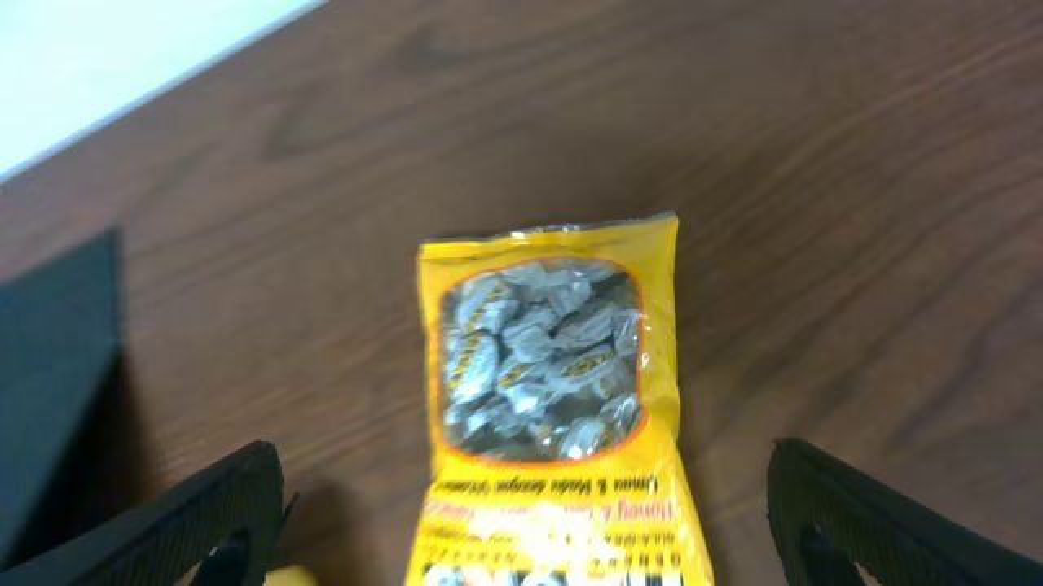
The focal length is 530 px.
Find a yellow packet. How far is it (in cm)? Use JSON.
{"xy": [559, 510], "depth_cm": 17.8}
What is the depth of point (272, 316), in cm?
26.5
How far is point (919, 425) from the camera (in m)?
0.18
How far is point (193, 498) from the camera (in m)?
0.07
